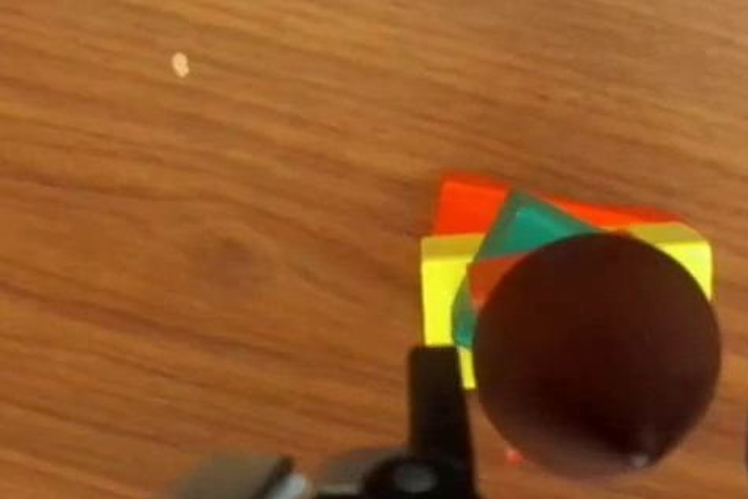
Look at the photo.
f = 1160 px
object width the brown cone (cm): 4
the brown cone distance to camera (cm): 17
